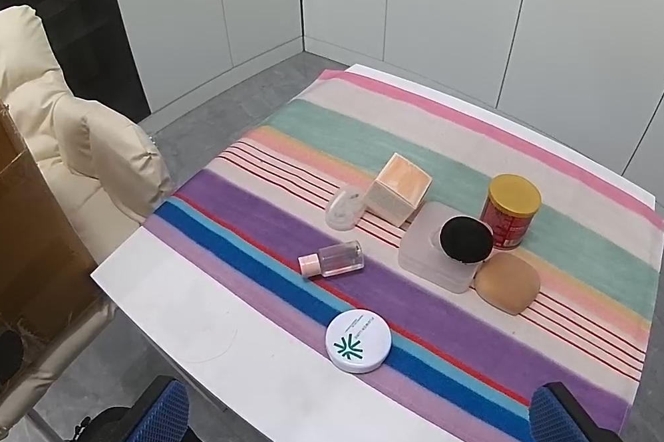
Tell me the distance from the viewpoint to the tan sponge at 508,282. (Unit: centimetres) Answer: 38.0
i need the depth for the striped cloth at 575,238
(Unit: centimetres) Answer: 43.6
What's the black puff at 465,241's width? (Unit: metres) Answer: 0.053
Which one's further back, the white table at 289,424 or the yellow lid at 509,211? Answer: yellow lid
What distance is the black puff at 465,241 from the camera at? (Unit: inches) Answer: 15.1
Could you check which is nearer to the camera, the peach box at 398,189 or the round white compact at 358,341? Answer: round white compact
